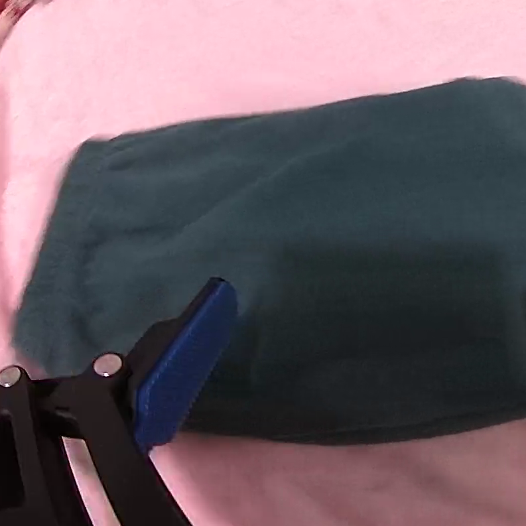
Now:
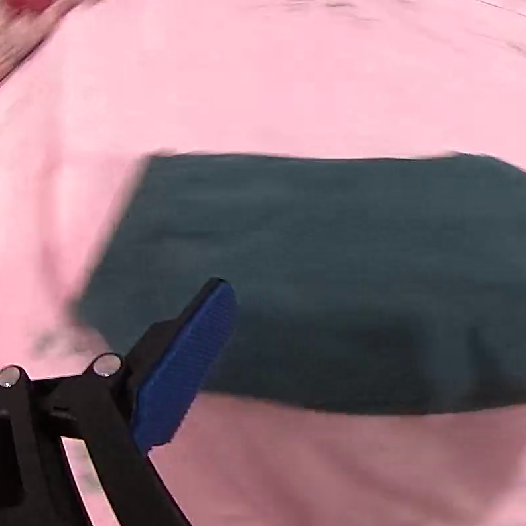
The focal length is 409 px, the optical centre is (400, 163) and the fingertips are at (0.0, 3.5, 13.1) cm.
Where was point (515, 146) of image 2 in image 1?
out of view
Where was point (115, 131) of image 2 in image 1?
[69, 127]
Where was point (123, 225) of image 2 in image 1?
[51, 228]
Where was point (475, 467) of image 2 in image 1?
out of view
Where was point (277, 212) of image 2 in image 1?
[237, 184]
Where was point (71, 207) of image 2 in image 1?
[24, 218]
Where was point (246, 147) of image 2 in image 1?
[202, 113]
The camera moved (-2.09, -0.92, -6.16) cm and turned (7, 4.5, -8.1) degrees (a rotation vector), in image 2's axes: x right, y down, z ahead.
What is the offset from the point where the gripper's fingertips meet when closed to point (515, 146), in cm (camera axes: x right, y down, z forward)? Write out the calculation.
Same point in image 1: out of view, so can't triangulate
Depth ≈ 37.2 cm
Right of the camera ≈ 10.7 cm
Down from the camera ≈ -1.6 cm
Offset = (right, down, depth) - fingertips = (10.7, -1.6, 37.2) - (0.0, 3.5, 13.1) = (10.7, -5.1, 24.1) cm
Between the fingers? no
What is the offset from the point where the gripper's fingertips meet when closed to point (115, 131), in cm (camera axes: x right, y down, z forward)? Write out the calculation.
Same point in image 1: (69, 127)
Lens distortion: too large to triangulate
Depth ≈ 24.2 cm
Right of the camera ≈ -20.6 cm
Down from the camera ≈ -2.3 cm
Offset = (right, down, depth) - fingertips = (-20.6, -2.3, 24.2) - (0.0, 3.5, 13.1) = (-20.6, -5.8, 11.1) cm
Between the fingers? no
